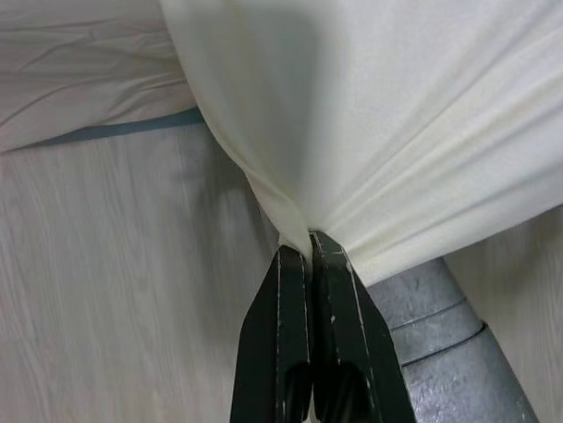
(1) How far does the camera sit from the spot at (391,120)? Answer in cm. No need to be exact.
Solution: 11 cm.
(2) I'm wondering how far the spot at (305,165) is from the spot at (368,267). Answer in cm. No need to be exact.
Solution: 4 cm.
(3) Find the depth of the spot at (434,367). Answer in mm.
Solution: 146 mm.
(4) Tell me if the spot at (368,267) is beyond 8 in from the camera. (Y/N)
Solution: N.
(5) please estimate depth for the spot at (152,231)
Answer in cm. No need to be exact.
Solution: 55 cm.
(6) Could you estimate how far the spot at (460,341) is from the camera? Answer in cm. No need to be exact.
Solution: 15 cm.
